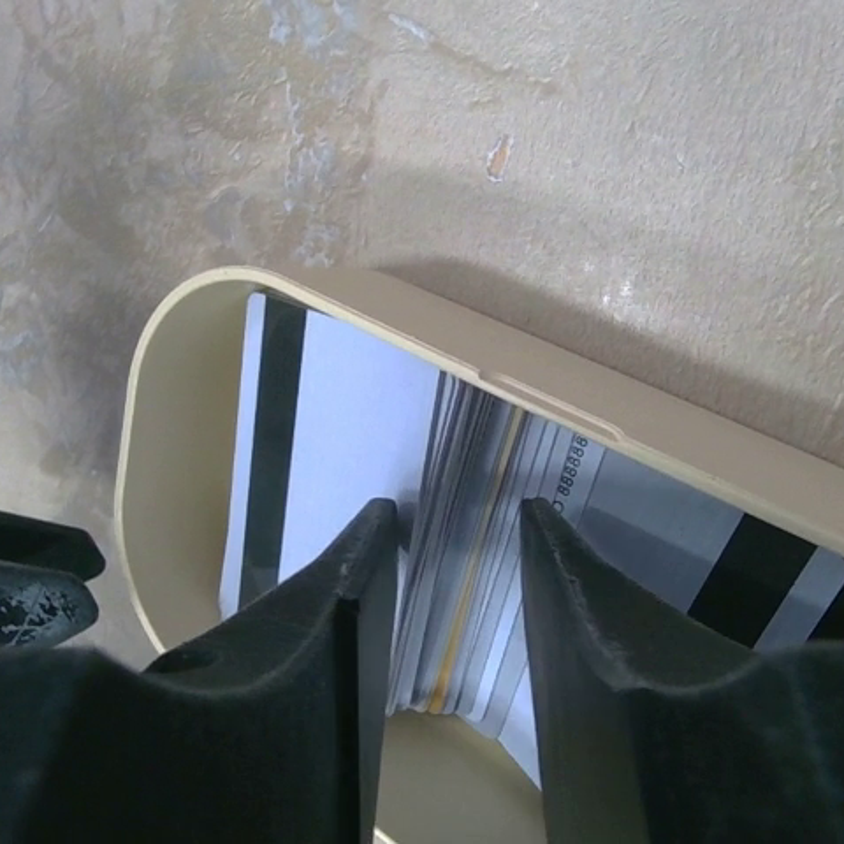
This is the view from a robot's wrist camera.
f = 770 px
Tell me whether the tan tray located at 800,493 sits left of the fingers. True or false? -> False.
